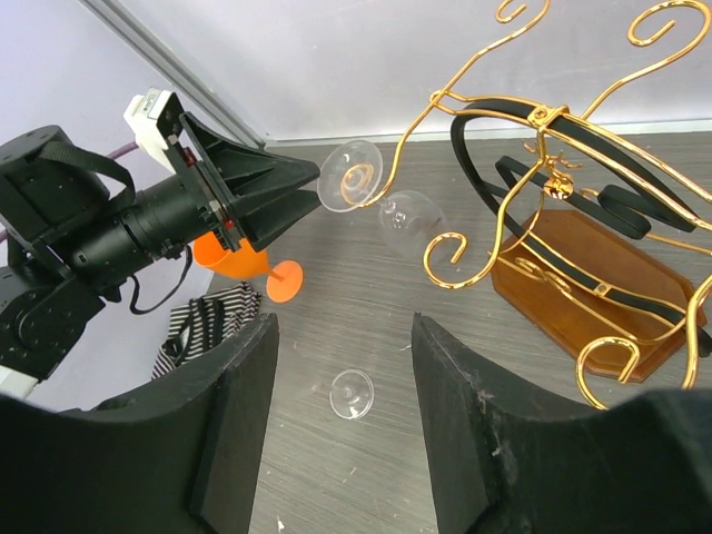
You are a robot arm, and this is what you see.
From the lens, point (676, 310) is about 14.8 inches away.
The Euclidean distance from point (296, 105) to point (178, 404) measures 30.2 inches.
From where the picture was taken, point (177, 279) is about 32.7 inches away.
Point (178, 404) is at a depth of 2.9 inches.
Depth-wise, of point (296, 105) and point (507, 294), the nearer is point (507, 294).
